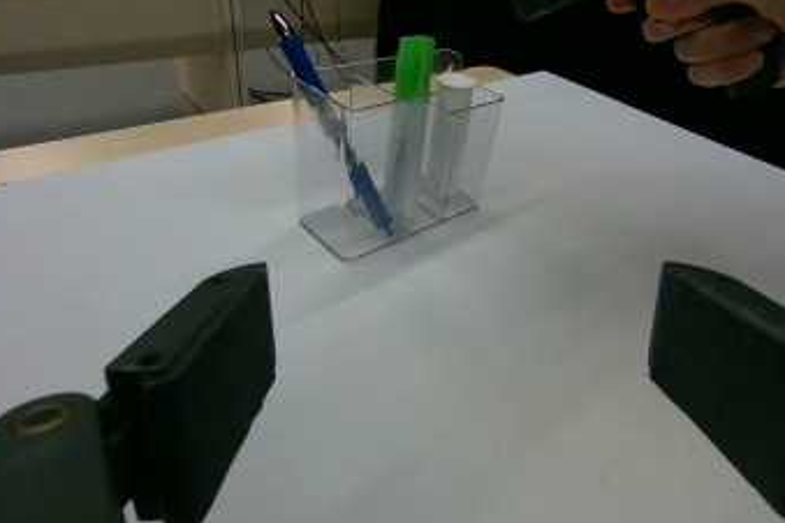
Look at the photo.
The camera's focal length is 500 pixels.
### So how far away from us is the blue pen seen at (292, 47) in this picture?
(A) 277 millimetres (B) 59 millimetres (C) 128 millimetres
A

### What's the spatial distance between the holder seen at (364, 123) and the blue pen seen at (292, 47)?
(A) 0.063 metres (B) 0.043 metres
A

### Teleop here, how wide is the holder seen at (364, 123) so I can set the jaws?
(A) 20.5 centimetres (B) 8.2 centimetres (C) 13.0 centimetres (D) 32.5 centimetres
C

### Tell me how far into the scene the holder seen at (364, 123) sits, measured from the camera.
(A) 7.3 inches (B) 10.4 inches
B

